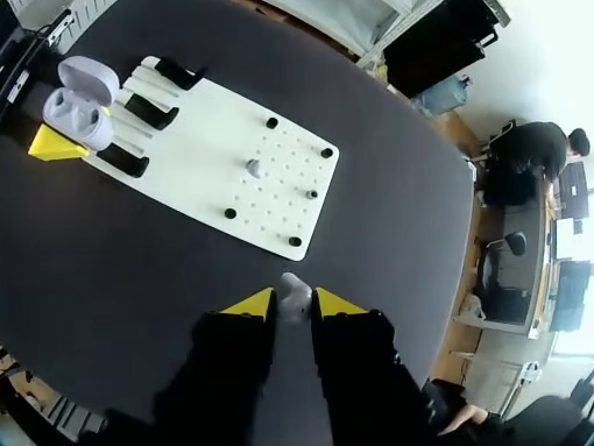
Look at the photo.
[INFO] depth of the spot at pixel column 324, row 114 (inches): 12.7
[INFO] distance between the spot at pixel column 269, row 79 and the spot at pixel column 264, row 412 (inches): 18.0
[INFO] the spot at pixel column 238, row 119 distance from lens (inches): 10.6
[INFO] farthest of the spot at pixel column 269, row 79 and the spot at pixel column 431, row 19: spot at pixel column 431, row 19
